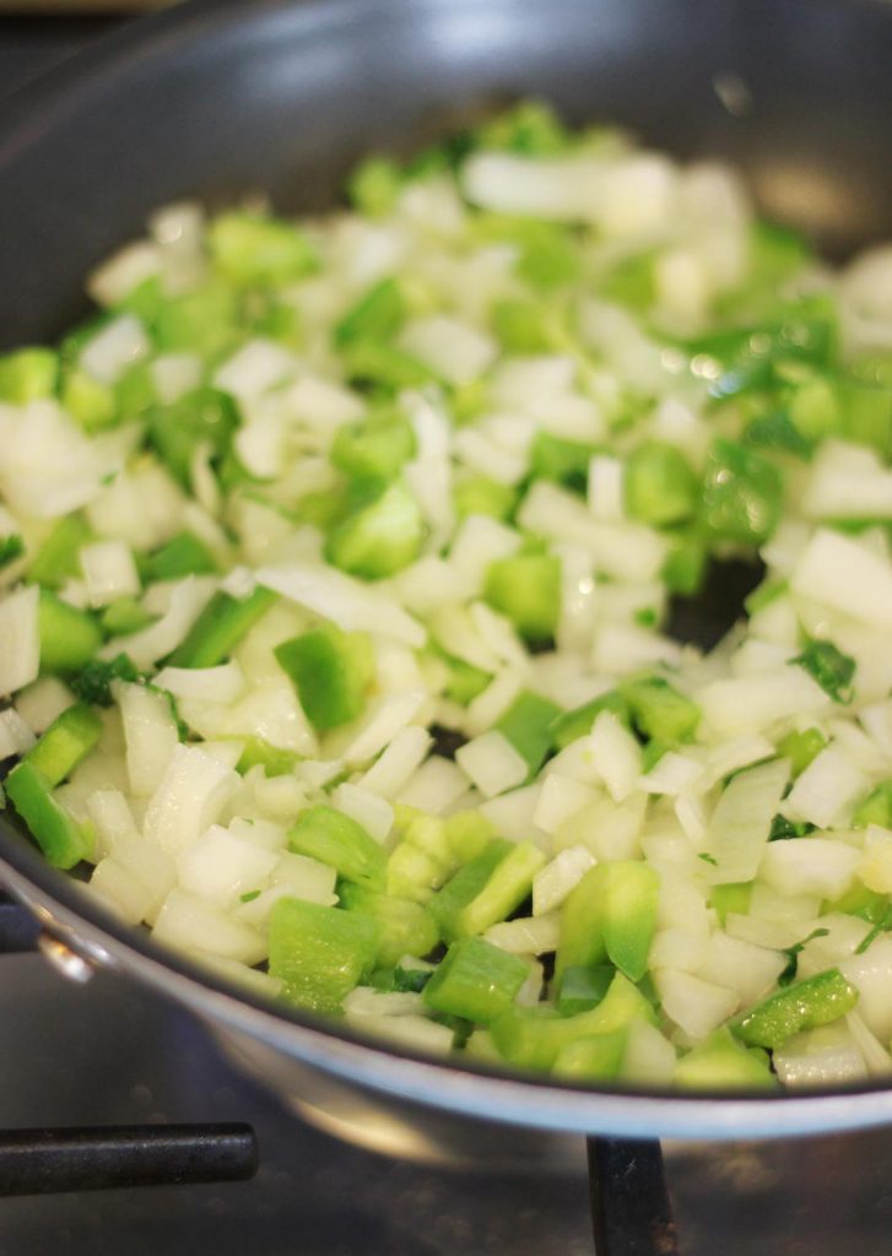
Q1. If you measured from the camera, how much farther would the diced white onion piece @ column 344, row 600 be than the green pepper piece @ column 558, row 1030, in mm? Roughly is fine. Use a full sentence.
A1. The diced white onion piece @ column 344, row 600 is farther from the camera than the green pepper piece @ column 558, row 1030 by 50mm.

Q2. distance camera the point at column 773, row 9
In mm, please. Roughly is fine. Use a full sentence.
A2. The distance between the lens and the point at column 773, row 9 is 383mm.

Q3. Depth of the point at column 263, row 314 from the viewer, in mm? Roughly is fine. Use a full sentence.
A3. Seen from the camera, the point at column 263, row 314 lies at a depth of 377mm.

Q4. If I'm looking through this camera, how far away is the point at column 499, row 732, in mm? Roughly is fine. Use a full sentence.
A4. The image puts the point at column 499, row 732 at a depth of 316mm.

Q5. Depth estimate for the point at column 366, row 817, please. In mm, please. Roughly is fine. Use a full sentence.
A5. From the viewpoint of this photo, the point at column 366, row 817 is 299mm away.

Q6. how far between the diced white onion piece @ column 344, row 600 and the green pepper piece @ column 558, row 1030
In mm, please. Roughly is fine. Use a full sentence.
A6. Going straight from the diced white onion piece @ column 344, row 600 to the green pepper piece @ column 558, row 1030 covers 80mm.

